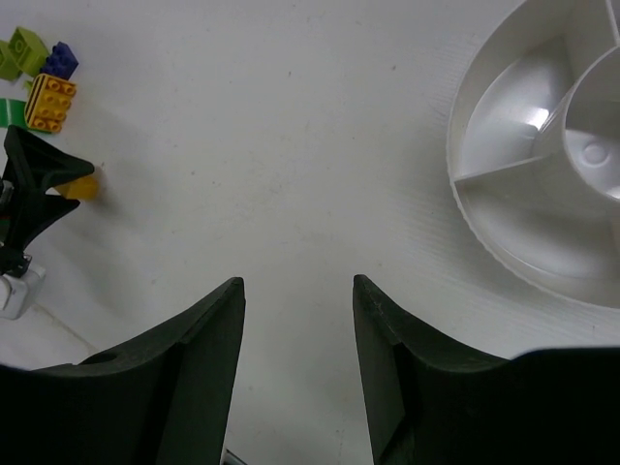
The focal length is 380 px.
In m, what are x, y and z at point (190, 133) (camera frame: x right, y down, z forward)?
(-0.116, -0.097, 0.364)

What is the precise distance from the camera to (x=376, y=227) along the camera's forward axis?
0.962 feet

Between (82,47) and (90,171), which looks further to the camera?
(82,47)

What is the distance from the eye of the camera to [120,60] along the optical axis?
39.8cm

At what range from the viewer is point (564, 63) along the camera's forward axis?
0.22 m

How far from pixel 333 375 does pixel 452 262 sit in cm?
13.4

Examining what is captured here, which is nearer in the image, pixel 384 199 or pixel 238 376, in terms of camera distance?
pixel 384 199

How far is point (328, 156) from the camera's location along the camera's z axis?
0.31 m

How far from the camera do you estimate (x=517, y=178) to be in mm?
190

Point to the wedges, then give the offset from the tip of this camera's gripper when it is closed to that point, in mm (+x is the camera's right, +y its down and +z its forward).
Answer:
(504,126), offset (126, -88, 90)

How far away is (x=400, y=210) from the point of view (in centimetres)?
28.5

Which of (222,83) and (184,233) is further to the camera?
(184,233)

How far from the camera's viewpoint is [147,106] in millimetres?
385

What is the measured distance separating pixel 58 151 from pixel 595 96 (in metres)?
0.43

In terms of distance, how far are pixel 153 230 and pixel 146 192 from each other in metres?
0.04

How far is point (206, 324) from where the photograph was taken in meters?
0.10

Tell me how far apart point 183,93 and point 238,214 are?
0.13m

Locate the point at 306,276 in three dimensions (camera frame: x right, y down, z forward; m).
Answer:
(-0.004, 0.034, 0.321)
